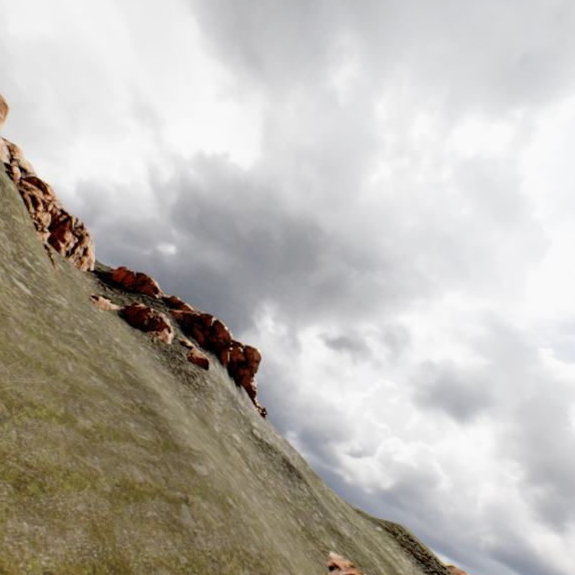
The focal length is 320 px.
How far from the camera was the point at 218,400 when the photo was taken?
111ft

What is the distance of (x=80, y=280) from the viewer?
3730 cm

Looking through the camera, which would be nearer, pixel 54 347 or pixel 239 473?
pixel 54 347

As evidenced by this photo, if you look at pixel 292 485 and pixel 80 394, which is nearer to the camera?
pixel 80 394

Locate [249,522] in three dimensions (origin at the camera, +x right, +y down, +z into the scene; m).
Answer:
(-1.81, 11.37, 15.28)

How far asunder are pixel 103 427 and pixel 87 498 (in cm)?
460

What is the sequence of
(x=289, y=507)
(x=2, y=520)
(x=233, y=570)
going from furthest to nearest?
(x=289, y=507), (x=233, y=570), (x=2, y=520)

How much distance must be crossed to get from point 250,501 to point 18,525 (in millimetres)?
14192

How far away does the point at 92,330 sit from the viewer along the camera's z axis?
24.4 m

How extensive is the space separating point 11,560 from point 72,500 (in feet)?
8.87

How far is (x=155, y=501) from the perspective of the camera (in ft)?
38.4

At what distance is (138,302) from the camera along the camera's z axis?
45.0 m

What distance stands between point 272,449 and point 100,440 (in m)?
25.7

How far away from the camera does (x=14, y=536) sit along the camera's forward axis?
6879mm

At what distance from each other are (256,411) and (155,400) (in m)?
34.8

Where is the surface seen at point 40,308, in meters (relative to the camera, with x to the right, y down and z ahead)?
(-14.72, 1.28, 19.62)

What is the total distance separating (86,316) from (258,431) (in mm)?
21703

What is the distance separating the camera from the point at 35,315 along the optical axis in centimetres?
1829

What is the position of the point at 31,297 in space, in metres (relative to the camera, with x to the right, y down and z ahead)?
(-15.37, 0.62, 19.80)

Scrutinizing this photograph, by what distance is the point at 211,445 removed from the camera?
2270 cm

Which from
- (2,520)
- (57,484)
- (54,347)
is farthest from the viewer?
(54,347)

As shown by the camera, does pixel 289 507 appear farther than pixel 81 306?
No

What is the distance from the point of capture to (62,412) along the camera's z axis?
12.5m
